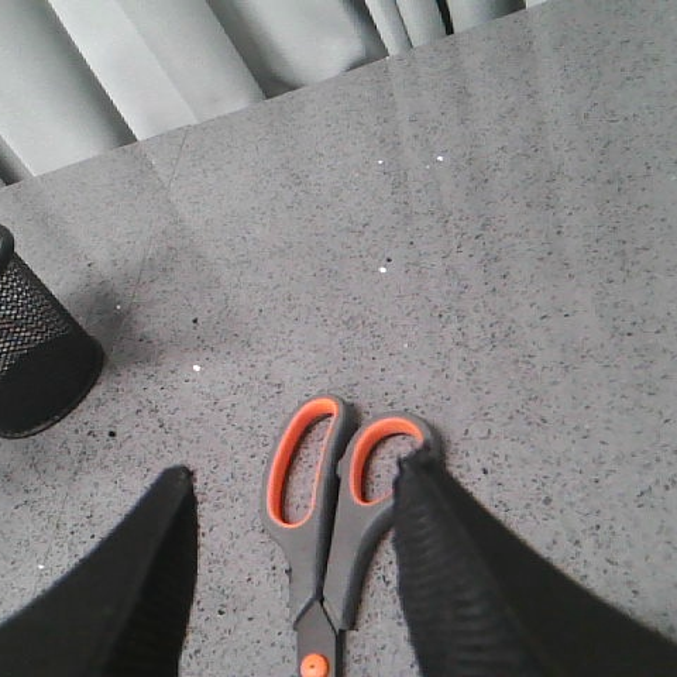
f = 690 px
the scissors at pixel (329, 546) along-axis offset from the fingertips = 13.3 cm
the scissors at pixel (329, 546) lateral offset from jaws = Right 1.4 cm
